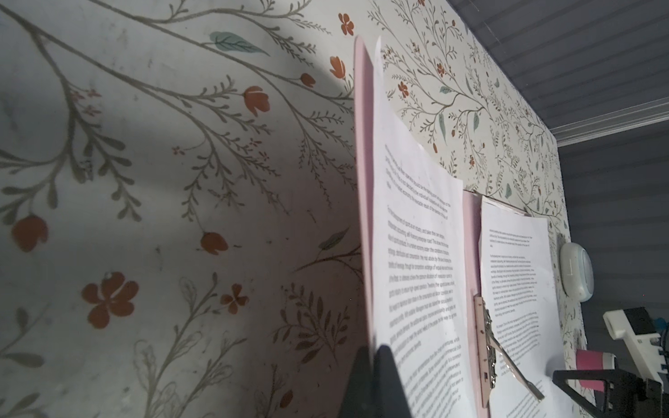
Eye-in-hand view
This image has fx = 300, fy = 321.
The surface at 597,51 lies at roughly 18 in from the camera.
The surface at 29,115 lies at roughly 5 in from the camera.
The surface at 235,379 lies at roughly 6 in from the camera.
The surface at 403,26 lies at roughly 11 in from the camera.
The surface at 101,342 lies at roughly 5 in from the camera.
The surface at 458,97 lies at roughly 14 in from the camera.
